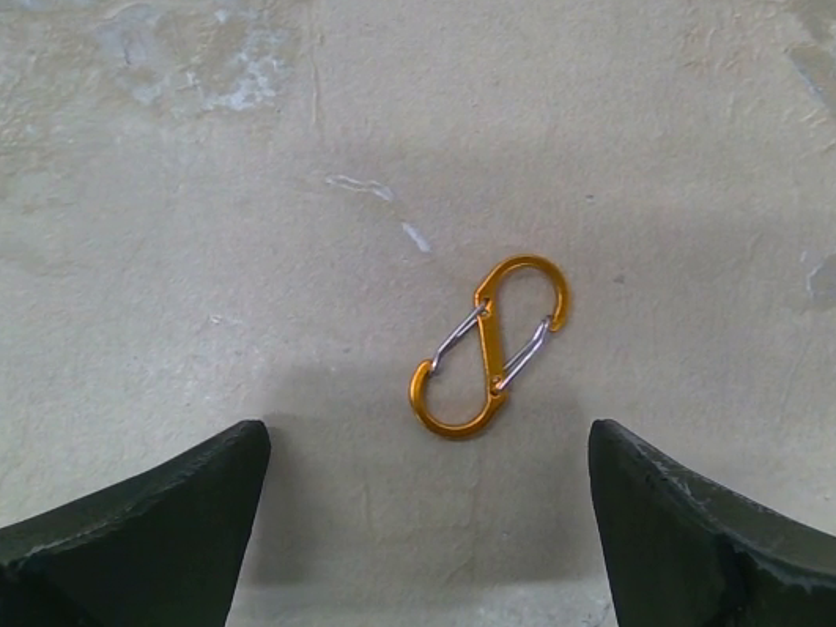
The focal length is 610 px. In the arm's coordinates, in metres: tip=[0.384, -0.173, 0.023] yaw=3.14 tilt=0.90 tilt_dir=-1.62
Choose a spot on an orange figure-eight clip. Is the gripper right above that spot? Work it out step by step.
Orange figure-eight clip: at (487, 347)
Going straight down, the gripper lands at: (425, 432)
Offset right in the picture: about 0.015 m
Offset up in the picture: about 0.021 m
Picture right, in the arm's axes = (cos(yaw), sin(yaw)) = (cos(3.14), sin(3.14)) = (-1.000, 0.002)
Picture up, in the arm's axes = (-sin(yaw), cos(yaw)) = (-0.002, -1.000)
Move = offset right * picture right + offset up * picture up = 0.015 * (-1.000, 0.002) + 0.021 * (-0.002, -1.000) = (-0.015, -0.021) m
Target = tip + move = (0.384, -0.173) + (-0.015, -0.021) = (0.369, -0.194) m
Distance to move = sqrt((-0.015)^2 + (-0.021)^2) = 0.026 m
Lined up (within 0.02 m)? 0.026 >= 0.02, so no
